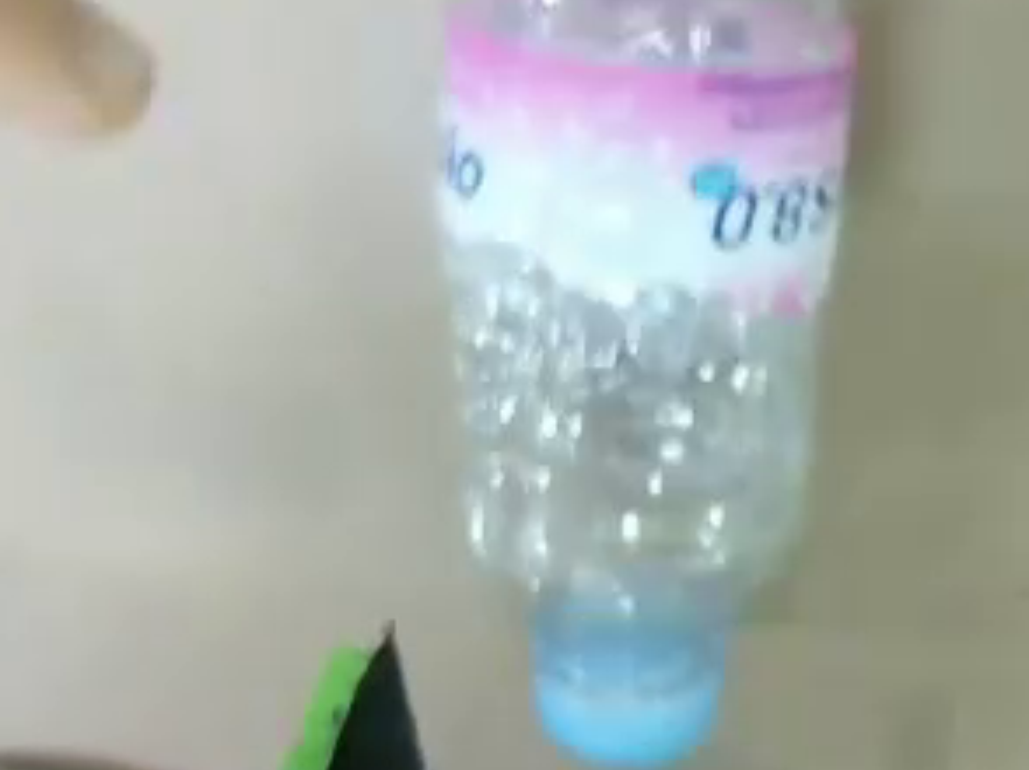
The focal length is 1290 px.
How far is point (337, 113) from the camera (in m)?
0.208
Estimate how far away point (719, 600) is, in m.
0.196
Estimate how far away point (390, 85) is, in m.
0.204
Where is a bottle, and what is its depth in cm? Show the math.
Location: (649, 194)
Endpoints: (442, 181), (840, 209)
Size in the image = √((840 - 442)² + (209 - 181)²) = 399 px
True size ≈ 5.3 cm
Distance from the camera = focal length · true size / size in the image = 1290 · 5.3 / 399 = 17.1 cm
